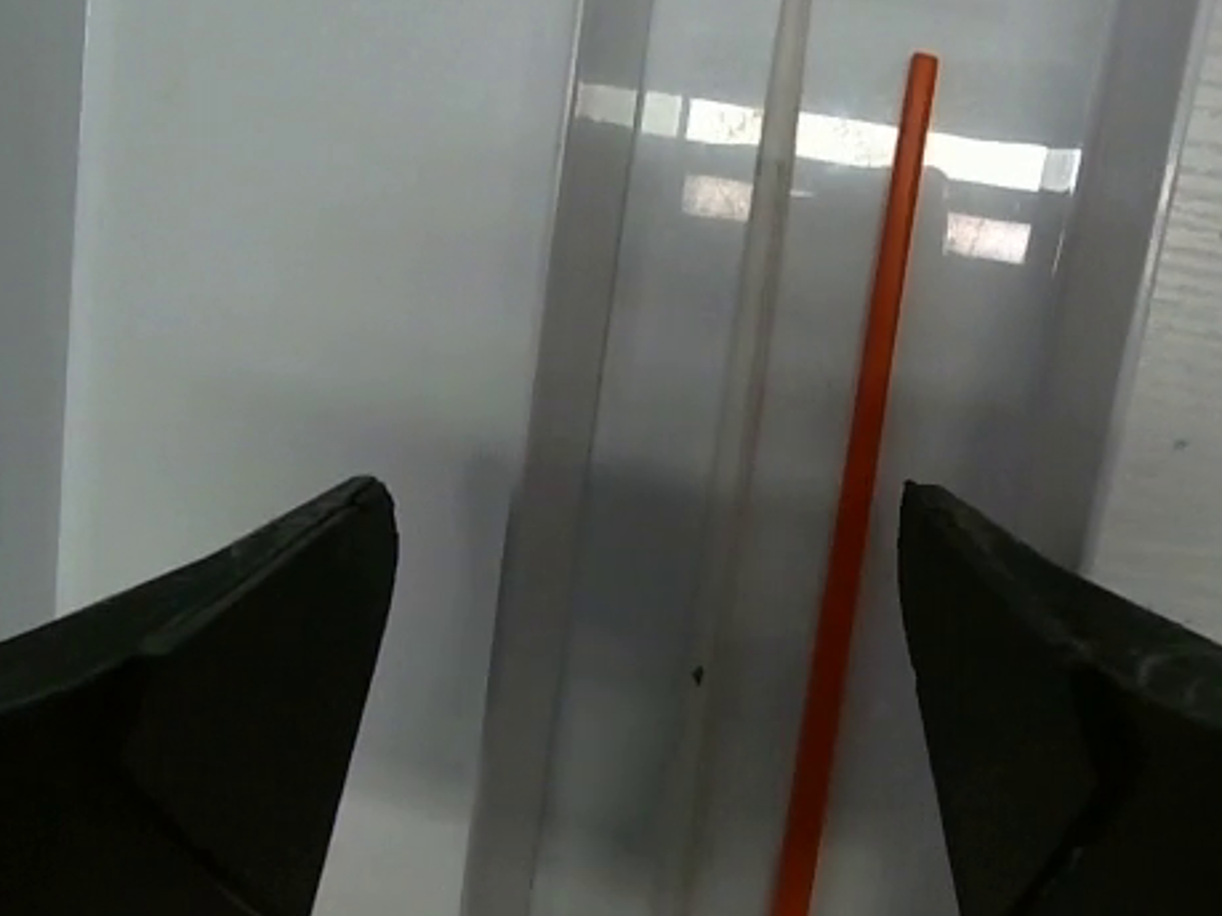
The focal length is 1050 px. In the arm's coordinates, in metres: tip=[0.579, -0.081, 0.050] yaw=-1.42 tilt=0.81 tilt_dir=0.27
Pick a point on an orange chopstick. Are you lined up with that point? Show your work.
Orange chopstick: pixel (834, 643)
Where the gripper would land if lowered straight down: (671, 472)
Offset right in the picture ≈ 0.028 m
Offset up in the picture ≈ -0.030 m
Picture right, in the arm's axes = (cos(yaw), sin(yaw)) = (cos(-1.42), sin(-1.42)) = (0.150, -0.989)
Picture up, in the arm's axes = (-sin(yaw), cos(yaw)) = (0.989, 0.150)
Move = offset right × picture right + offset up × picture up = 0.028 × (0.150, -0.989) + (-0.030) × (0.989, 0.150) = (-0.025, -0.032) m
Goal = tip + move = (0.579, -0.081) + (-0.025, -0.032) = (0.554, -0.113) m
Distance to move = √((-0.025)² + (-0.032)²) = 0.041 m
Lined up (within 0.02 m)? 0.041 ≥ 0.02, so no
